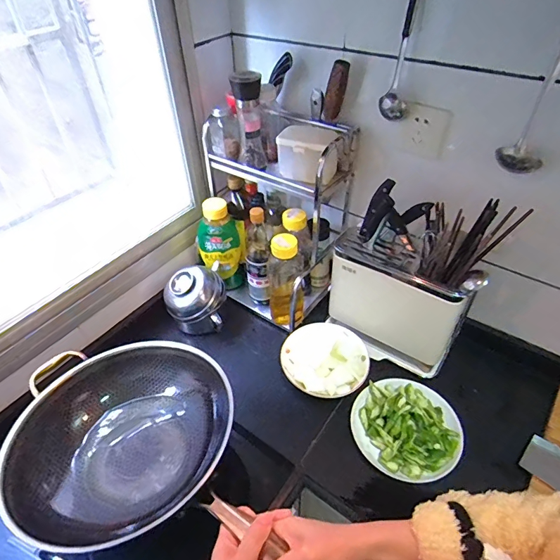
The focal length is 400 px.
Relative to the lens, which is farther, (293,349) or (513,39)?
(293,349)

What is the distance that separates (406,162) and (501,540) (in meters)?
0.651

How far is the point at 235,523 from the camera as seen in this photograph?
455mm

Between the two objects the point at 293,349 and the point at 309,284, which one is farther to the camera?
the point at 309,284

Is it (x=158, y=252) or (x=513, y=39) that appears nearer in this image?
(x=513, y=39)

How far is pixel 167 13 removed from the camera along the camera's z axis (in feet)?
2.388

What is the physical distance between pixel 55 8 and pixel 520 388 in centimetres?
140.7

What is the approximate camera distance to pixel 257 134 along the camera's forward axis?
831 mm

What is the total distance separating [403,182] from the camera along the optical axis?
0.866 m

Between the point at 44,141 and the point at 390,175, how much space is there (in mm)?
958

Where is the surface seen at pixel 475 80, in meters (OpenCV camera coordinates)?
(0.317, -0.323, 0.648)

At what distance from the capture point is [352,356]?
0.837 meters

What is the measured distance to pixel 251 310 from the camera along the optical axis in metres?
1.008

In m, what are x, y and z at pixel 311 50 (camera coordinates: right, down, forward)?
(0.061, -0.447, 0.778)

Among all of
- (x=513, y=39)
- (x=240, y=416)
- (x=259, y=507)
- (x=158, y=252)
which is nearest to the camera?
(x=513, y=39)

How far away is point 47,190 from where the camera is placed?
3.849 feet

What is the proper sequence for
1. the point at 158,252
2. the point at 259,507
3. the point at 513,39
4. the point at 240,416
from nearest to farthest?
the point at 513,39, the point at 259,507, the point at 240,416, the point at 158,252

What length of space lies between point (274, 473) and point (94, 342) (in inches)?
20.46

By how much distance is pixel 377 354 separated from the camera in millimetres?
862

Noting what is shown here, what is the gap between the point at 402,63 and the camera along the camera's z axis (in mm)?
685

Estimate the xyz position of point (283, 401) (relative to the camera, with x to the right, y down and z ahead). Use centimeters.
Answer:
(0.8, 25.0, 82.3)

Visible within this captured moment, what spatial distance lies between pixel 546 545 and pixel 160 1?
0.929 metres

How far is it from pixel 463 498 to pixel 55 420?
0.603 metres
